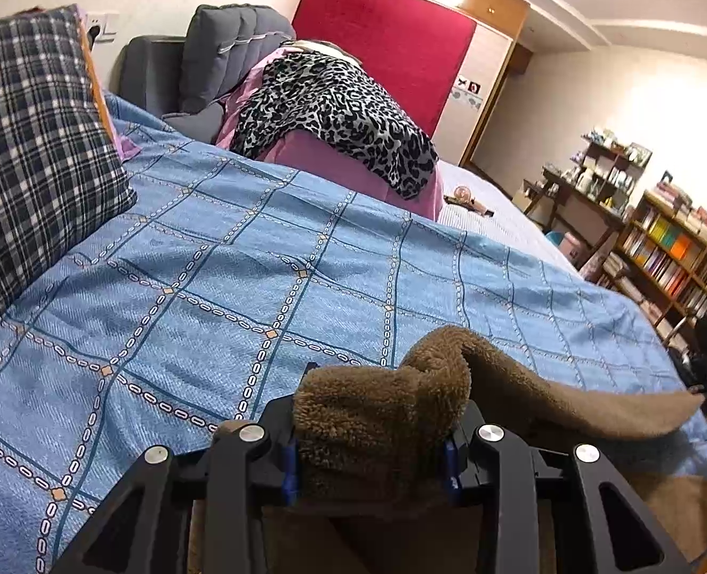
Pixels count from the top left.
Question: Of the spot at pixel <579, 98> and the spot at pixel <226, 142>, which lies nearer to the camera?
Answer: The spot at pixel <226, 142>

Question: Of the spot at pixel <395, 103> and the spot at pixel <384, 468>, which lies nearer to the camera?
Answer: The spot at pixel <384, 468>

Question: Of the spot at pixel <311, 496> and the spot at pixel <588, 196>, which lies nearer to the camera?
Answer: The spot at pixel <311, 496>

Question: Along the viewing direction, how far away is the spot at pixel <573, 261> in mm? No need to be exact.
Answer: 2611 mm

